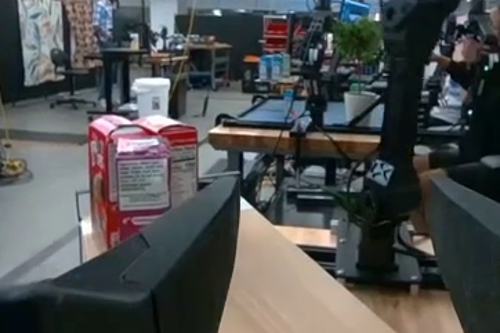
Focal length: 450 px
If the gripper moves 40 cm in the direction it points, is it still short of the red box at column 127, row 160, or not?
no
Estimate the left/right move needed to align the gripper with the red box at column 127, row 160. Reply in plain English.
Lining my fingers up with the red box at column 127, row 160 takes a sideways move of 16.4 cm to the left.
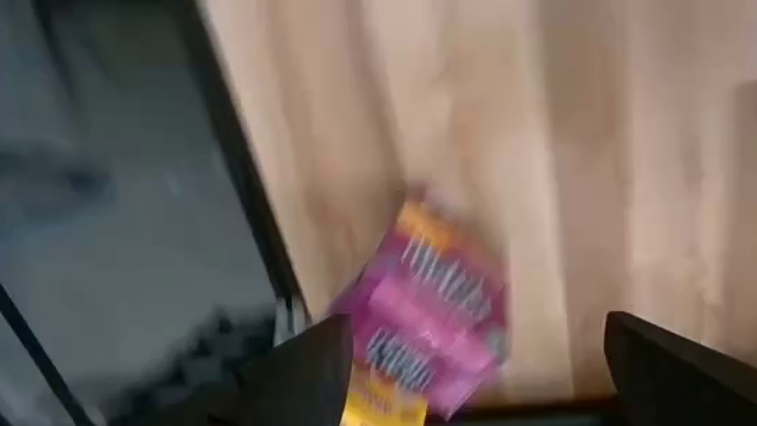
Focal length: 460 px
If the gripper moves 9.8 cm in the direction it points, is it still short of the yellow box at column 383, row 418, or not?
no
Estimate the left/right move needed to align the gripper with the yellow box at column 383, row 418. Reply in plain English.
Lining my fingers up with the yellow box at column 383, row 418 takes a sideways move of 3.7 cm to the left.
